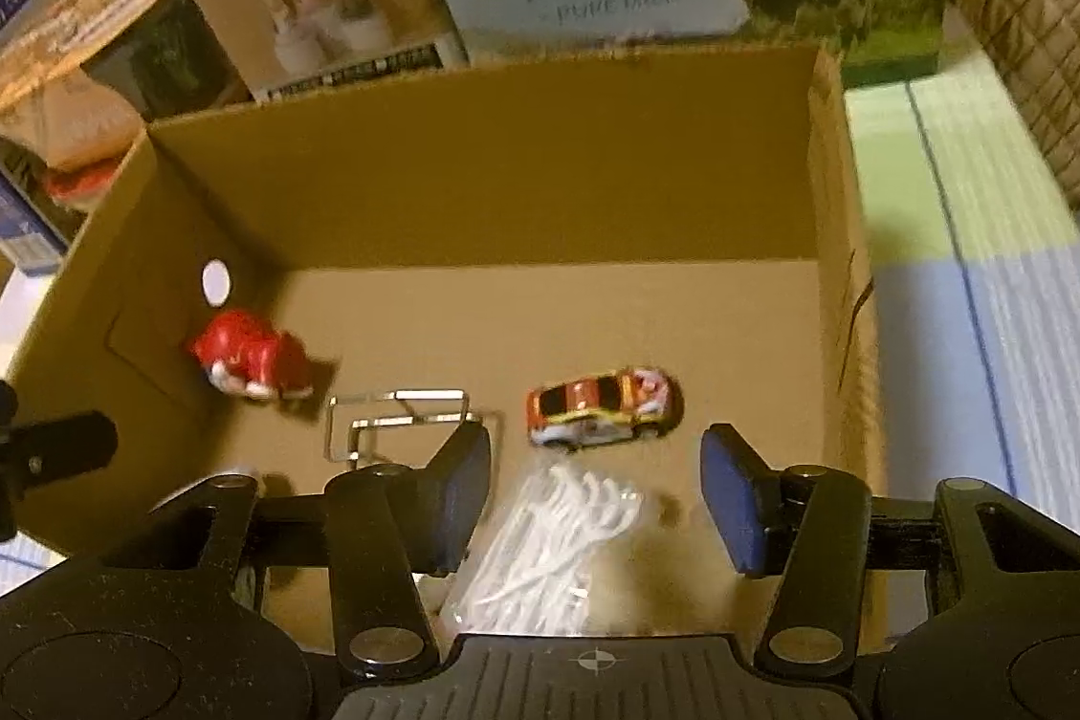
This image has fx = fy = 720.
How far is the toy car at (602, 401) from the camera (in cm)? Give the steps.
Physical size ≈ 3.0 cm
Edge pixels: (597, 375), (611, 444)
Size in pixels = sqrt((611 - 597)^2 + (444 - 375)^2) = 70 px
Depth = focal length * physical size / size in pixels = 720 * 3.0 / 70 = 30.9 cm
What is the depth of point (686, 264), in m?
0.354
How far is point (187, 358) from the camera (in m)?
0.344
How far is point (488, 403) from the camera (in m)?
0.332
